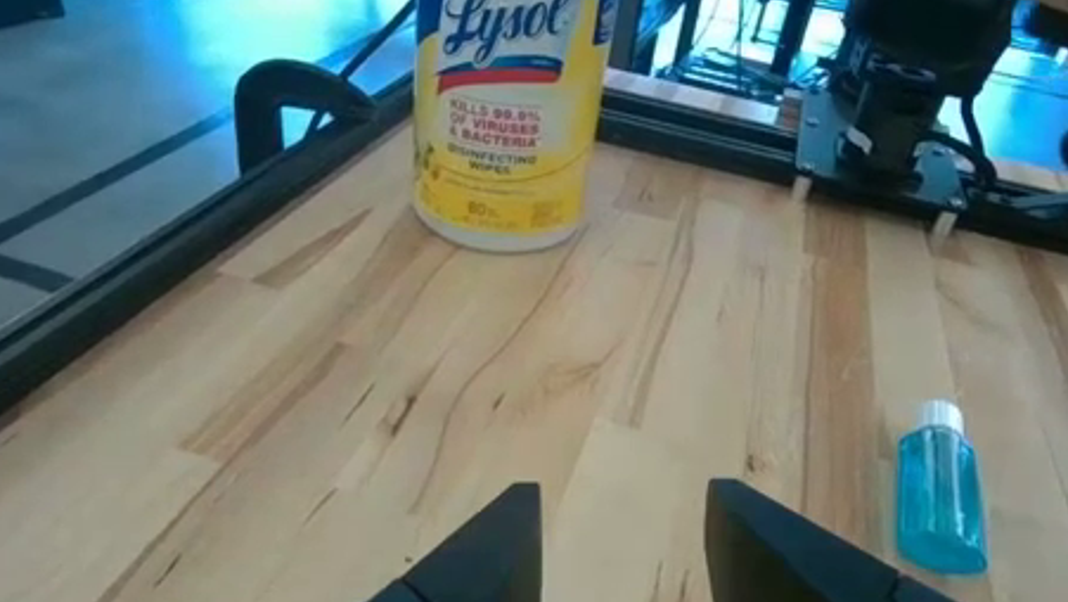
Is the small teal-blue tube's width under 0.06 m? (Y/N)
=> Y.
